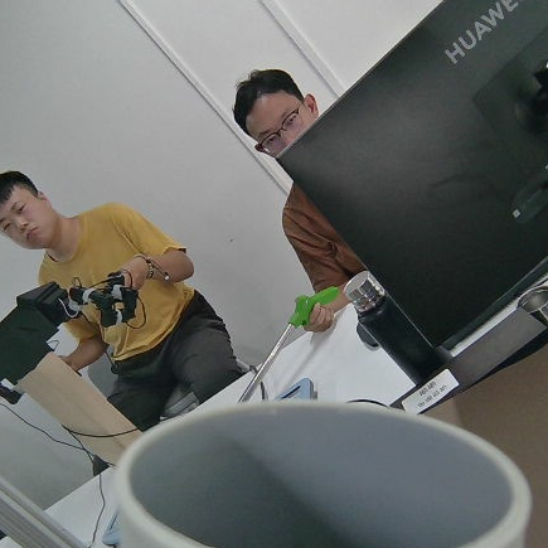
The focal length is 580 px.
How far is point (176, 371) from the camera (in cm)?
188.4
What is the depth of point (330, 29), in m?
2.284
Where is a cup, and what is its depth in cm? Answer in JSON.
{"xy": [286, 503], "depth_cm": 15.8}
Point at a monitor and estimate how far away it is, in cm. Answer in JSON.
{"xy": [440, 164], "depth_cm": 66.8}
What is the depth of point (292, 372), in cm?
136.3
